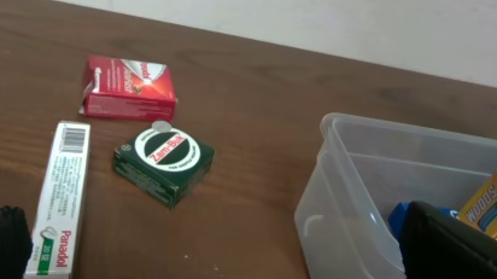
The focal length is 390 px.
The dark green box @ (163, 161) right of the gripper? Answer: no
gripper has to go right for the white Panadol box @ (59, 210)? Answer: no
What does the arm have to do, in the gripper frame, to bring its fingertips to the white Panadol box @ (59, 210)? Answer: left by 84 mm, down by 92 mm, forward by 100 mm
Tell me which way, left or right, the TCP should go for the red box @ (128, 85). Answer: left
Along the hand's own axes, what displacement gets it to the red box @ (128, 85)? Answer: left by 76 mm, down by 97 mm, forward by 277 mm
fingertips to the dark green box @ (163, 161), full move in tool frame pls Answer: left by 34 mm, down by 123 mm, forward by 189 mm
